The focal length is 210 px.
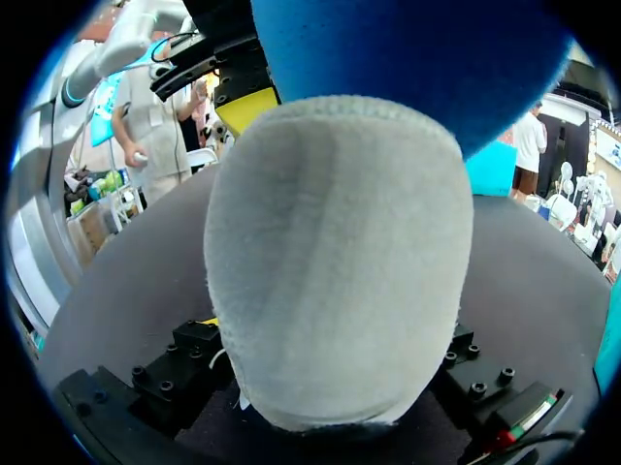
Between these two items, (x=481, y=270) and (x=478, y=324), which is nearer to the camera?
(x=478, y=324)

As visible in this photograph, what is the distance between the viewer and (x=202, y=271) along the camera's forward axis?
17.6cm

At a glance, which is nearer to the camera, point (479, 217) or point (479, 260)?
point (479, 260)

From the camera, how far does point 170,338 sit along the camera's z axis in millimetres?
107

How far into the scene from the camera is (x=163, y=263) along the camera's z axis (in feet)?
0.607

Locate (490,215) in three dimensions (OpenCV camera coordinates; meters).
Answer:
(0.296, -0.041, 0.273)

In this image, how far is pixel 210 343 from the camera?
2.45 inches

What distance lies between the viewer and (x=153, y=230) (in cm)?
25.8

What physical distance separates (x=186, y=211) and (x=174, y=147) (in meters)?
0.713

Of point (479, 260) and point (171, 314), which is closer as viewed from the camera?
point (171, 314)

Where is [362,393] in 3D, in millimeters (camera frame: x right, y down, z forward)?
(10, 39, 40)

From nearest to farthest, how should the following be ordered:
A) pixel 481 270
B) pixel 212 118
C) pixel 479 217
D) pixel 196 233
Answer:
pixel 481 270, pixel 196 233, pixel 479 217, pixel 212 118

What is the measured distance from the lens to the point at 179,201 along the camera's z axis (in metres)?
0.364

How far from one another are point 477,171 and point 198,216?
55.2cm

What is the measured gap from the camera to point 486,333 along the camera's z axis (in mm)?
104

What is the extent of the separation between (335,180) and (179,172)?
3.495ft

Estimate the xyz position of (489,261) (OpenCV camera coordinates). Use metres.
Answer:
(0.187, 0.026, 0.175)

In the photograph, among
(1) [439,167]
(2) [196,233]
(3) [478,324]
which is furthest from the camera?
(2) [196,233]

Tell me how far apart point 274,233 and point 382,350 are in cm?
3.5

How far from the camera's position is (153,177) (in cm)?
65.9

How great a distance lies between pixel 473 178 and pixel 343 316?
46.0 centimetres

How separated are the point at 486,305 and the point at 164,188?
43.13 inches

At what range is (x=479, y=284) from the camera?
0.148 meters
